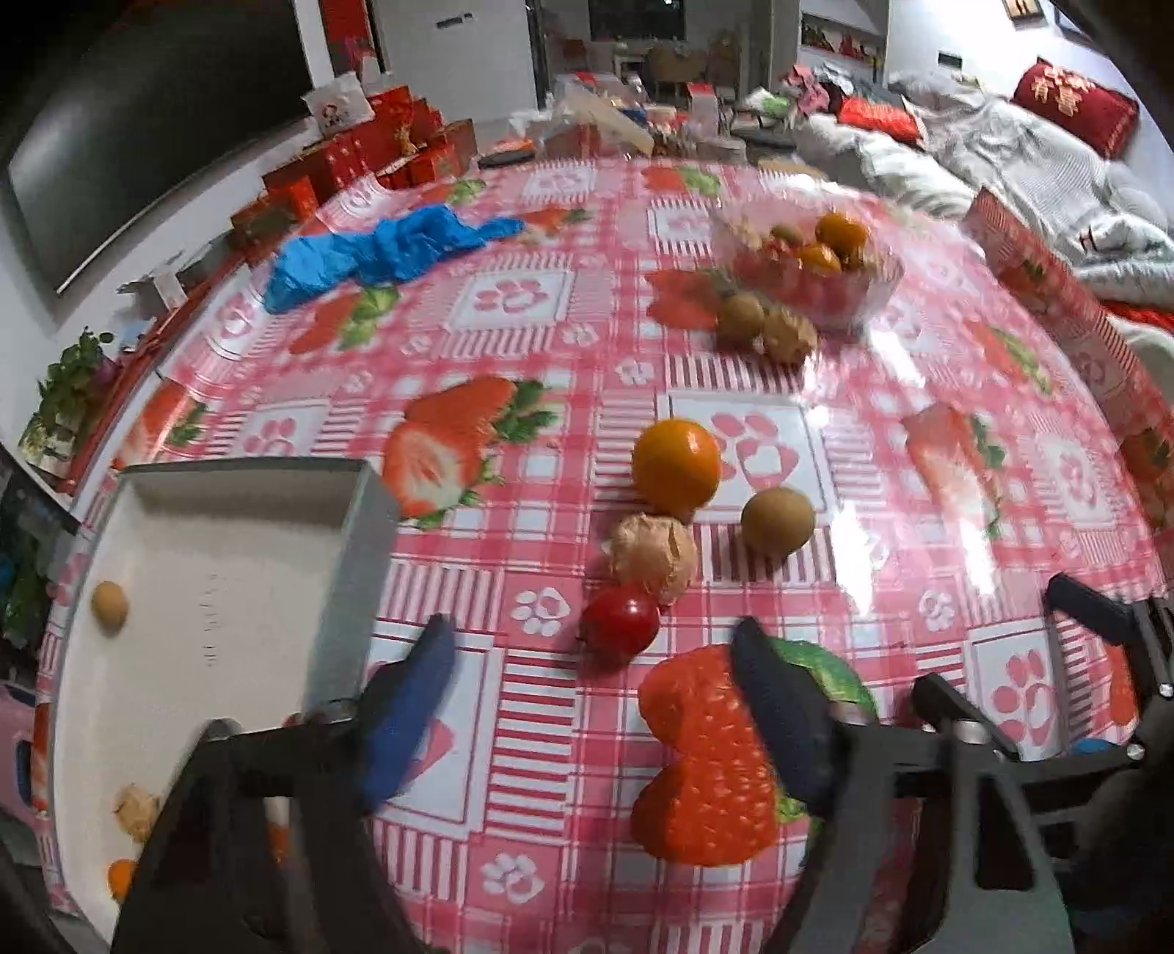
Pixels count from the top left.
1. Someone wants to drag the white tray located at (x=219, y=558) to the tan wrinkled fruit located at (x=654, y=558). Do they drag it right or left in the picture?
Right.
2. which direction in depth does the tan wrinkled fruit located at (x=654, y=558) travel to get to the crumpled blue glove: farther from the camera or closer to it?
Farther.
3. Judging by the photo, is the brown round fruit located at (x=777, y=522) more to the left or more to the right than the white tray located at (x=219, y=558)?
Right.
4. In this photo, with respect to the crumpled blue glove, does the red cherry tomato located at (x=621, y=624) appear left or right?
Right.
5. With the camera as the reference point, is the white tray located at (x=219, y=558) closer or farther than the crumpled blue glove?
Closer.
6. Is the crumpled blue glove supposed to come closer to the camera or go farther from the camera to get to the red cherry tomato located at (x=621, y=624)?
Closer.
7. Is the brown round fruit located at (x=777, y=522) farther from or closer to the camera than the crumpled blue glove? State which.
Closer.
8. Should the crumpled blue glove go down or up in the frame in order to reach the red cherry tomato located at (x=621, y=624)?
Down.
